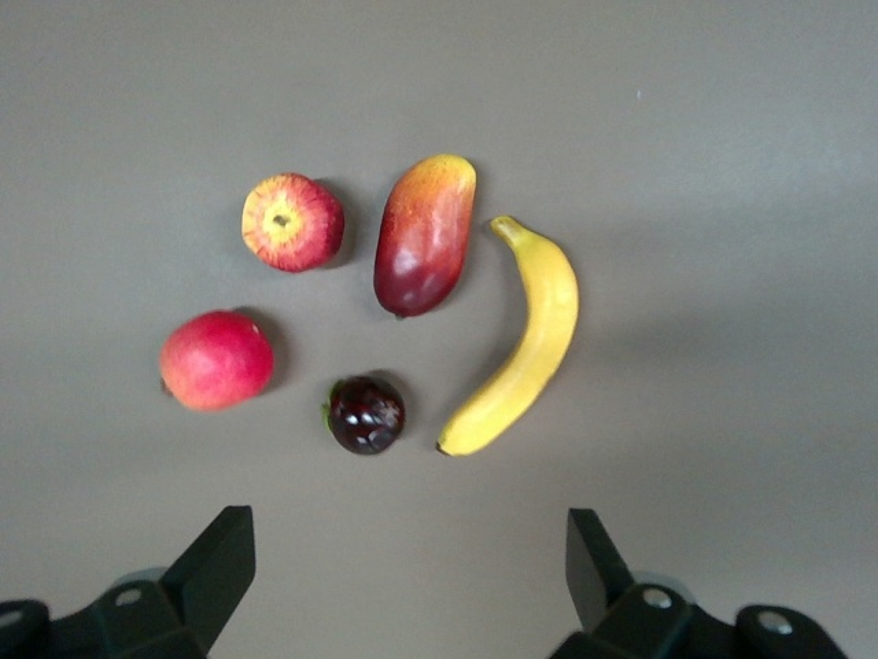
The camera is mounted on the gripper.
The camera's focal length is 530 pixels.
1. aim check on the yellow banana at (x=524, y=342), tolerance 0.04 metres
No.
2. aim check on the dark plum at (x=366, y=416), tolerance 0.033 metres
No.
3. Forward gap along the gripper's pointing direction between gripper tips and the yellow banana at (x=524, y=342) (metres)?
0.238 metres.
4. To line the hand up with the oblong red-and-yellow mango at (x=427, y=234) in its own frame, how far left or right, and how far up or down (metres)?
Left by 0.001 metres and up by 0.114 metres.
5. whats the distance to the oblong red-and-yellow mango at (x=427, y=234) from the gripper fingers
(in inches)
9.5 inches.
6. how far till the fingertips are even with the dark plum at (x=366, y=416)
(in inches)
9.0 inches.
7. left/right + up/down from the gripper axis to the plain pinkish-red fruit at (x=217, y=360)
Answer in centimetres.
Left by 15.2 centimetres and up by 2.5 centimetres.
